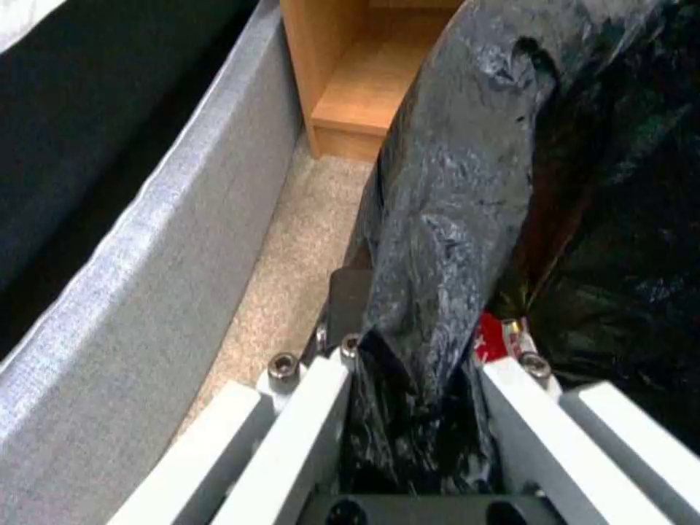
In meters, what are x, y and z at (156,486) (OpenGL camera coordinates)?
(-0.034, -0.030, -0.062)

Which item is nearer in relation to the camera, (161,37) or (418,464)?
(418,464)

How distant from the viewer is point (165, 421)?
0.412 metres

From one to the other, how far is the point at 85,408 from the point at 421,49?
2.063 feet

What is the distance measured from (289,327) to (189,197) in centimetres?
18.2

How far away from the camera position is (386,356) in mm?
95

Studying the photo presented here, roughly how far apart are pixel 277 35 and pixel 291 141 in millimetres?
129

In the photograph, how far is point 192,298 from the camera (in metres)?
0.415

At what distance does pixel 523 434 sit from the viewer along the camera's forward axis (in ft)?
0.240

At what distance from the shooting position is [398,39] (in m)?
0.668

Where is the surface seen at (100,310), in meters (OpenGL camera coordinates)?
(-0.225, -0.033, -0.317)

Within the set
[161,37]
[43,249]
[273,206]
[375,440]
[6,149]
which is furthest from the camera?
[273,206]

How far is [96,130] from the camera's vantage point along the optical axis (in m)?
0.334

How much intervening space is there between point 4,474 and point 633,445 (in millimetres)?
393

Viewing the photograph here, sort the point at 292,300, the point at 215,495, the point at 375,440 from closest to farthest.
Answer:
the point at 215,495 < the point at 375,440 < the point at 292,300

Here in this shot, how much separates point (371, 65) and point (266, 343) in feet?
1.354

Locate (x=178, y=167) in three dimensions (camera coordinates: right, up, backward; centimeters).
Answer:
(-19.2, 7.9, -39.4)

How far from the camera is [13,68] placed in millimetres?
266

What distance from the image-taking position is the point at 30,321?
0.306 metres

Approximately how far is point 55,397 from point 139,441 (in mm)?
111

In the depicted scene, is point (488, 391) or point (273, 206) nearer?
point (488, 391)

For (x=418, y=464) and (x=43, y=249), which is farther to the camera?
(x=43, y=249)

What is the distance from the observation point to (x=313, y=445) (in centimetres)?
7.1
